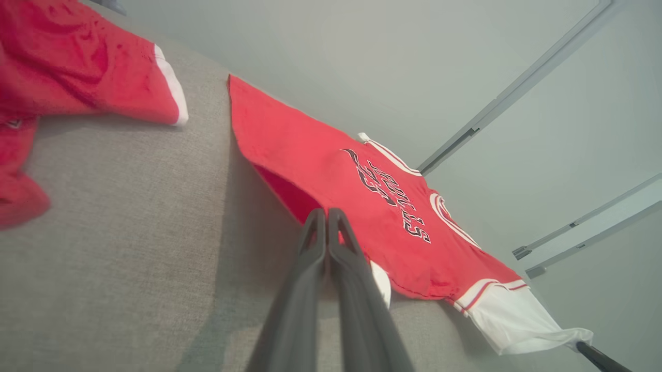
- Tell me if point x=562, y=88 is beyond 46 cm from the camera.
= Yes
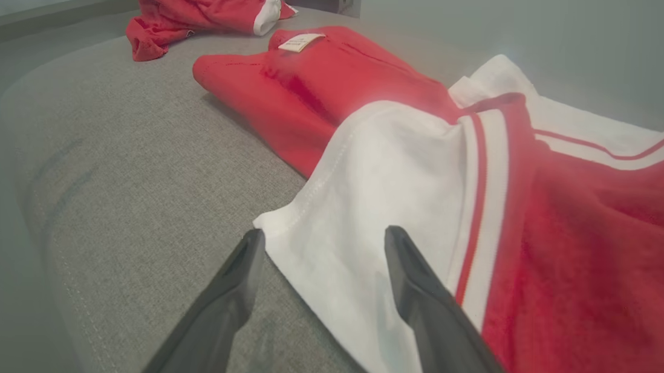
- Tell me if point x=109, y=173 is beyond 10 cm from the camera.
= Yes
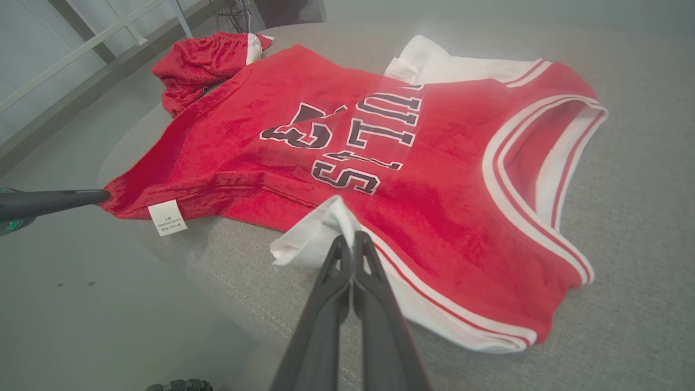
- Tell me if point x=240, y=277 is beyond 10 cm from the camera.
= Yes
